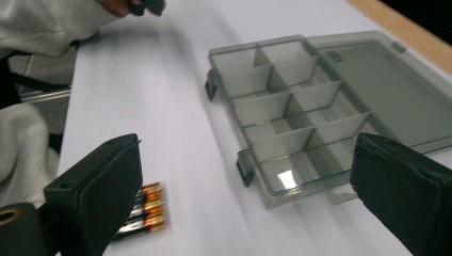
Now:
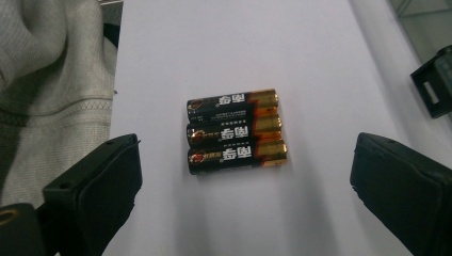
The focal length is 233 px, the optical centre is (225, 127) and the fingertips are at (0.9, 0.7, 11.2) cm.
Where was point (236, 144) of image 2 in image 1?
[134, 220]
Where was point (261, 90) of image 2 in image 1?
[151, 183]
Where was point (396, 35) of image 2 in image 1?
[233, 139]
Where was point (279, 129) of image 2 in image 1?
[161, 206]
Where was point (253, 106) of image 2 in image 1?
[146, 194]
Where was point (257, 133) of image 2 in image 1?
[147, 211]
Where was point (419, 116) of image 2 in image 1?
[243, 185]
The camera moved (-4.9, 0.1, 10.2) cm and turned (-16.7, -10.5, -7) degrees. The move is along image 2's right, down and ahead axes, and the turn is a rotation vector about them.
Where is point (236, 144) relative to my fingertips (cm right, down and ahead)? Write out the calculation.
Match in image 1: (134, 220)
Lens distortion: small
With the camera's turn undone = (134, 220) rotated by (16.7, 10.5, 7) degrees = (179, 137)
Disparity in x = 179 - 236 = -57 px
Pixels from centre = 179 - 225 = -46 px
Depth = (focal length * move right - pixels from centre * move ahead) / disparity = (233 * (-4.9) - (-46) * 10.2) / (-57) = (-1141.7 - (-469.2)) / (-57) = -672.5 / (-57) = 11.8 cm
Right of the camera = (x - centre x) * depth / focal length = (236 - 225) * 11.8 / 233 = 0.6 cm
Down from the camera = (y - centre y) * depth / focal length = (144 - 127) * 11.8 / 233 = 0.9 cm
Offset = (right, down, depth) - fingertips = (0.6, 0.9, 11.8) - (0.9, 0.7, 11.2) = (-0.3, 0.2, 0.6) cm
Between the fingers? yes
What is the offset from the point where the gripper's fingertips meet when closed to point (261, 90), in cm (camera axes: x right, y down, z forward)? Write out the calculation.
Match in image 1: (151, 183)
Lens distortion: small
With the camera's turn undone = (151, 183) rotated by (16.7, 10.5, 7) degrees = (195, 107)
Disparity in x = 195 - 261 = -66 px
Pixels from centre = 195 - 225 = -30 px
Depth = (focal length * move right - pixels from centre * move ahead) / disparity = (233 * (-4.9) - (-30) * 10.2) / (-66) = (-1141.7 - (-306)) / (-66) = -835.7 / (-66) = 12.7 cm
Right of the camera = (x - centre x) * depth / focal length = (261 - 225) * 12.7 / 233 = 2.0 cm
Down from the camera = (y - centre y) * depth / focal length = (90 - 127) * 12.7 / 233 = -2.0 cm
Offset = (right, down, depth) - fingertips = (2.0, -2.0, 12.7) - (0.9, 0.7, 11.2) = (1.1, -2.7, 1.5) cm
Between the fingers? no
